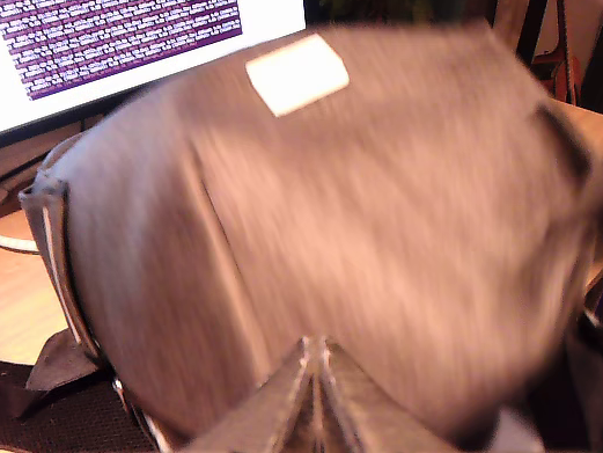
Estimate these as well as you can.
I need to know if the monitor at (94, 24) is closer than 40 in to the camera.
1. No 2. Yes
2
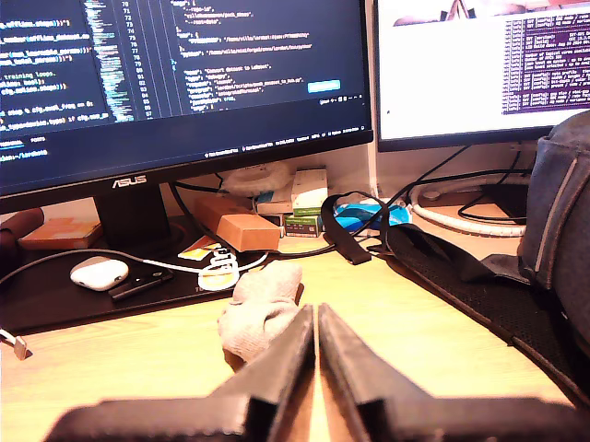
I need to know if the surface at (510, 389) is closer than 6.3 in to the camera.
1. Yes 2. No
2
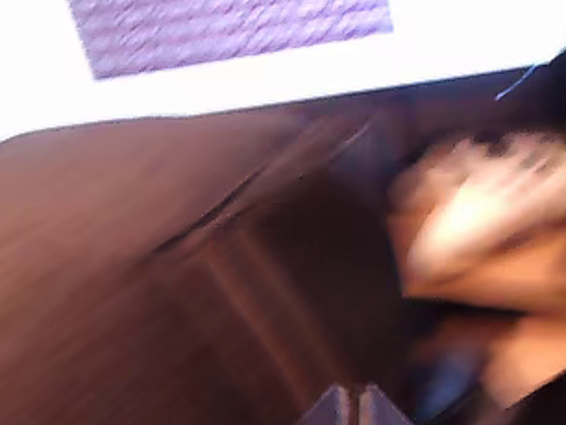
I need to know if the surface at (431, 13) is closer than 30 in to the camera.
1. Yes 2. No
1
